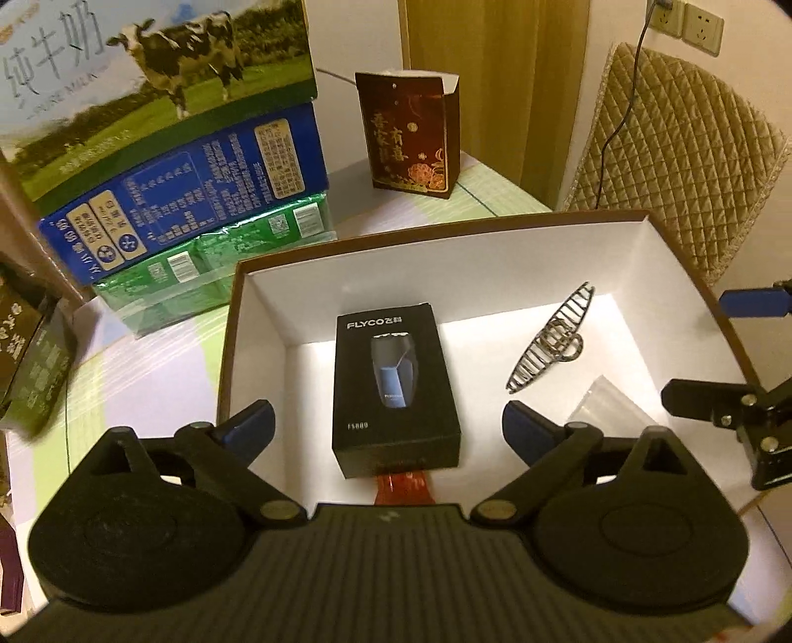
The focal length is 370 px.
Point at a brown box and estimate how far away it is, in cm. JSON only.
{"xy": [411, 110], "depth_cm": 35.4}
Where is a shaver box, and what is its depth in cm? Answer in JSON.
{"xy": [394, 411], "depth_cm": 22.8}
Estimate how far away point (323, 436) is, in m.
0.285
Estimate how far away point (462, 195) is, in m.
0.454
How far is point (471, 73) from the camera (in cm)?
49.5
